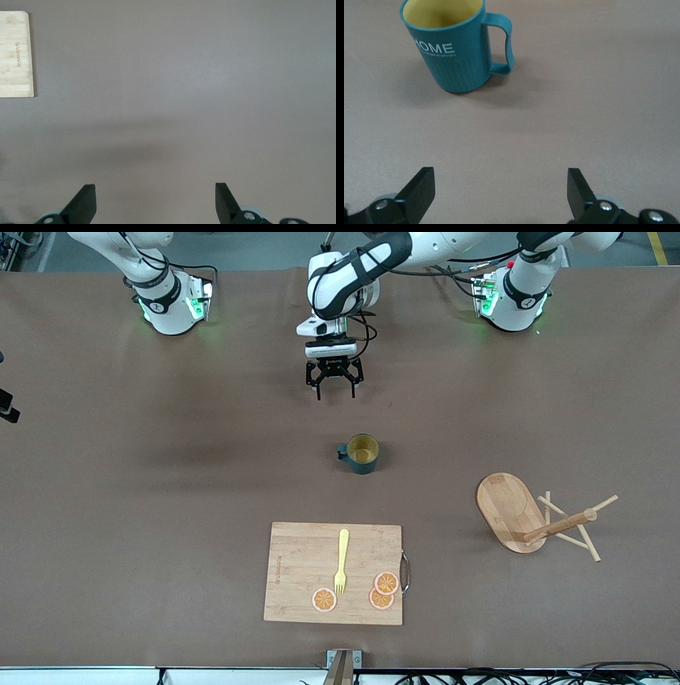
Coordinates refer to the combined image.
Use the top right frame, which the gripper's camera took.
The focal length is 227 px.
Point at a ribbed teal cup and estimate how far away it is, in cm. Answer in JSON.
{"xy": [456, 38], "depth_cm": 21.0}
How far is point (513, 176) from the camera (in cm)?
21.4
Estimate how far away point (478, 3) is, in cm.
23.9
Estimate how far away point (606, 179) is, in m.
0.208
